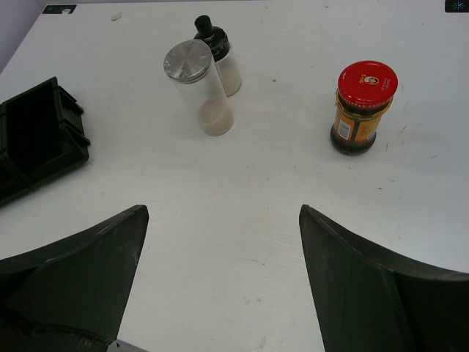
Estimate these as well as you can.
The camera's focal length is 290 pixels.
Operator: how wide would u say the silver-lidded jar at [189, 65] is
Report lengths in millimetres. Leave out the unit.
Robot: 59
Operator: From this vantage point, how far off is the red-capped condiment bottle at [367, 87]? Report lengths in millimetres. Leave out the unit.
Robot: 331
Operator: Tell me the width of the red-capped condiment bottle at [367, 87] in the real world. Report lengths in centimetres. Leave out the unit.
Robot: 5.7
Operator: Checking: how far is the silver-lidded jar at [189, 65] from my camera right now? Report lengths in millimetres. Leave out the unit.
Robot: 382
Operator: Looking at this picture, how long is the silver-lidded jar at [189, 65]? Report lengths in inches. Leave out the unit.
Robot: 6.3
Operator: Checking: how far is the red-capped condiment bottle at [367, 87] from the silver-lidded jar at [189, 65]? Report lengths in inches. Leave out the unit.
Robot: 8.9
